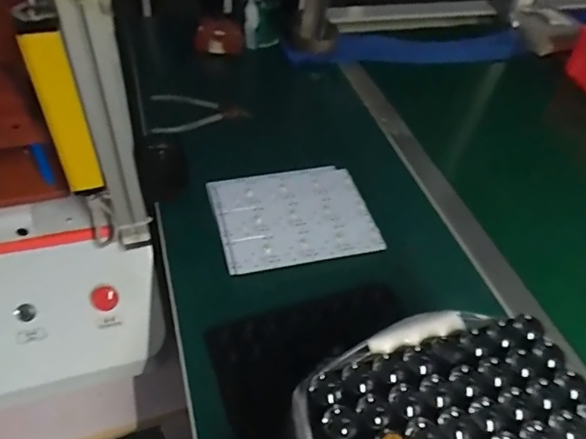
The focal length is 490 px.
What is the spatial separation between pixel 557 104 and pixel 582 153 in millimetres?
119

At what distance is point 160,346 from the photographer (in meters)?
0.610

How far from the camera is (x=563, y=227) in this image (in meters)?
0.872

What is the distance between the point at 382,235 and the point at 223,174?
228 mm

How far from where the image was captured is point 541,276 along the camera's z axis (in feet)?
2.956

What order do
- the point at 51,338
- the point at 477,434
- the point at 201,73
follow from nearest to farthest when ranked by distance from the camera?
1. the point at 477,434
2. the point at 51,338
3. the point at 201,73

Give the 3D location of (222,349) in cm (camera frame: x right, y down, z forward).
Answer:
(-6.9, 12.8, 48.1)

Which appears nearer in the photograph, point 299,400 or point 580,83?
point 299,400

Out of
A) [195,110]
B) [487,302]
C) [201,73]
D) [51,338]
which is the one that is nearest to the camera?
[487,302]

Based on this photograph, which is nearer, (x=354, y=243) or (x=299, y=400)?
(x=299, y=400)

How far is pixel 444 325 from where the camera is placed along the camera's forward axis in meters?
0.374

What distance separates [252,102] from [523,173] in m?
0.613

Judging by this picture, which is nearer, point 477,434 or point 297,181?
point 477,434

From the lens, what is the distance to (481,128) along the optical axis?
1255 millimetres

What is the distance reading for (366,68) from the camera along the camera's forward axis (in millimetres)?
863

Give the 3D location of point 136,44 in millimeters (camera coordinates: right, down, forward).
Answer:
(-248, -277, 776)

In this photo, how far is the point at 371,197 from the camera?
0.612 metres

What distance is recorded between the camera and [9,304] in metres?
0.557

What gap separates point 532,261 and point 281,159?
0.539 m

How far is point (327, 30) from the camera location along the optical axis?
0.838 m

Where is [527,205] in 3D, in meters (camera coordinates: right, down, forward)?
(0.468, -0.027, 0.978)

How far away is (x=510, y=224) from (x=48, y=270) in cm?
86.8

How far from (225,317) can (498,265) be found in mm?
324
